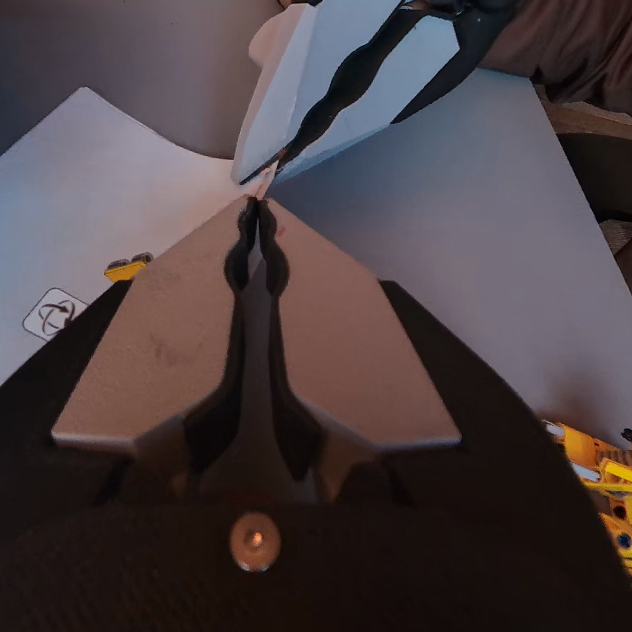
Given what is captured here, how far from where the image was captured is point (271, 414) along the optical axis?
16.5 centimetres

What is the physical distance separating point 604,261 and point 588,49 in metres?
0.163

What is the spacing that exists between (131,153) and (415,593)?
16.6 cm

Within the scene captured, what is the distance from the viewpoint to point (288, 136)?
14.3 centimetres

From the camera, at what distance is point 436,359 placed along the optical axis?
0.274 feet

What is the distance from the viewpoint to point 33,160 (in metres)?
0.140

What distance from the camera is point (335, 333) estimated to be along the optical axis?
8.5 cm

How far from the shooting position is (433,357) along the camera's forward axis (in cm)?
8.4

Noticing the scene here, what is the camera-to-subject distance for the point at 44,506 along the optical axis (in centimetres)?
5.8

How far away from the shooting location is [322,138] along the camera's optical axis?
0.150 metres

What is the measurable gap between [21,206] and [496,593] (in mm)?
160

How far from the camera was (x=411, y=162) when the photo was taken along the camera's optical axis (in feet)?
0.787

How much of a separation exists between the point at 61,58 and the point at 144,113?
0.137 ft

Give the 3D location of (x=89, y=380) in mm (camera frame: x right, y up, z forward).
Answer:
(-39, -10, 72)

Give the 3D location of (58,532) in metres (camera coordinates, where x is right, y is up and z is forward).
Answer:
(-0.031, -0.025, 0.052)

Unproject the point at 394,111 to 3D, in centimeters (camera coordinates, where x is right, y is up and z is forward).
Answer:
(3.0, 8.2, 16.3)
